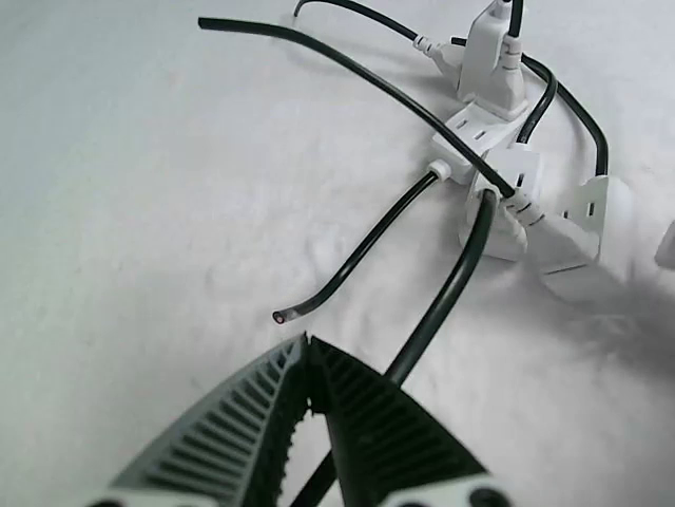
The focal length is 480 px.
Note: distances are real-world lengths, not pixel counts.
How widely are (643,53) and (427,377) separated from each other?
0.197 metres

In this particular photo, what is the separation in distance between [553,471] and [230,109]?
0.762ft

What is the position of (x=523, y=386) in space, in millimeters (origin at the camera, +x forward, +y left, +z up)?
(180, -73, -51)

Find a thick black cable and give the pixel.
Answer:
[444,300]

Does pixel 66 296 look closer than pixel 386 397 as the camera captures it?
No

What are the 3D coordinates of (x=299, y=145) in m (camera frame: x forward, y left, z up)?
(0.252, 0.015, 0.054)

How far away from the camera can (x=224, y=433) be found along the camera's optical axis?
0.089 m

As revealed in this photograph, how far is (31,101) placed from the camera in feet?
1.018

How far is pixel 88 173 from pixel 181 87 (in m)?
0.076

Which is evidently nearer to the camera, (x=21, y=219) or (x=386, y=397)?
(x=386, y=397)

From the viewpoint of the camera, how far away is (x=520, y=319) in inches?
7.51

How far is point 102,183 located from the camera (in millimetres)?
262

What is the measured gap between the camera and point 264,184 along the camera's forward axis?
243 mm

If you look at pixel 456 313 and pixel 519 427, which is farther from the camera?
pixel 456 313

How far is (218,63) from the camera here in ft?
0.977

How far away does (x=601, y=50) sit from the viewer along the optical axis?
0.244 m

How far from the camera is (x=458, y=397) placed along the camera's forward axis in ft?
0.594

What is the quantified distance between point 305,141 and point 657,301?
6.80 inches
